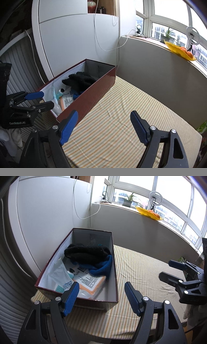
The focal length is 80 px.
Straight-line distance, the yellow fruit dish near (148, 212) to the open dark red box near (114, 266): 0.60 m.
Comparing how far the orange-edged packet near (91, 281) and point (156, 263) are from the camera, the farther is point (156, 263).
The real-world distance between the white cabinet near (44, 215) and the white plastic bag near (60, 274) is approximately 0.28 m.
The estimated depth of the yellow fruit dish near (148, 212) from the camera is 0.47 m.
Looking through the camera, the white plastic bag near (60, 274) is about 0.18 m away.
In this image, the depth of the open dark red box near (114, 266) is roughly 0.21 m.
